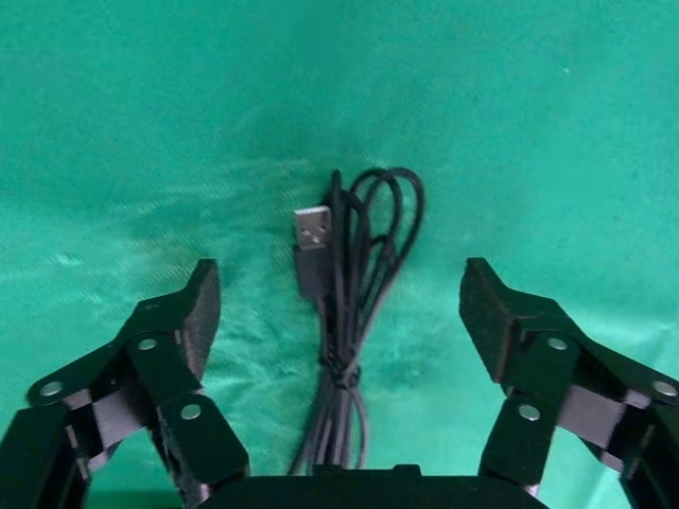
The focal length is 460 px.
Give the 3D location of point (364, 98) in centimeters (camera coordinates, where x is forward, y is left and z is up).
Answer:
(15.0, -0.8, 5.0)

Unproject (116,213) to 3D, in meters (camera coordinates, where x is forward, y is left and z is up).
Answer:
(0.141, 0.070, 0.013)

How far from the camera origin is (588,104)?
0.561 ft

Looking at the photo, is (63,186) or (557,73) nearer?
(63,186)

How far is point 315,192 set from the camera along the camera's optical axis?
0.15m

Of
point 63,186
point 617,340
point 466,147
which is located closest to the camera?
point 63,186

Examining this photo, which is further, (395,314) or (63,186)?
(395,314)

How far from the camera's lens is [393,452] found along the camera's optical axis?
198 mm

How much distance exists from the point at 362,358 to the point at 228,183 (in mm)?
84

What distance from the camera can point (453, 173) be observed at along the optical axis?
0.17 metres

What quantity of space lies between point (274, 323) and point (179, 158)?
0.215 ft

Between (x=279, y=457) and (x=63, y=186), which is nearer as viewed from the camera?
(x=63, y=186)

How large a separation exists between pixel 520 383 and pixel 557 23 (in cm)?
12.6

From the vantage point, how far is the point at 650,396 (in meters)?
0.10

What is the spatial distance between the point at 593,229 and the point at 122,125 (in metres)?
0.18

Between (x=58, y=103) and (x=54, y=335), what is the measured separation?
0.244 feet

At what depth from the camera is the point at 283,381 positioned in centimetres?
17.4

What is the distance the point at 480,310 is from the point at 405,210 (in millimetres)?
44

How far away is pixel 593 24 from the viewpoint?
0.16 metres

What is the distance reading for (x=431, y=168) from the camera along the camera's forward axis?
16.3 cm

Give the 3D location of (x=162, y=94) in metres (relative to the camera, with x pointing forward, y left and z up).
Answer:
(0.135, 0.052, 0.047)

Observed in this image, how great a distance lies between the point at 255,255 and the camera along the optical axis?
0.16m

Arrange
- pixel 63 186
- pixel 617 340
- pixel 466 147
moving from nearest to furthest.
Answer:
pixel 63 186, pixel 466 147, pixel 617 340
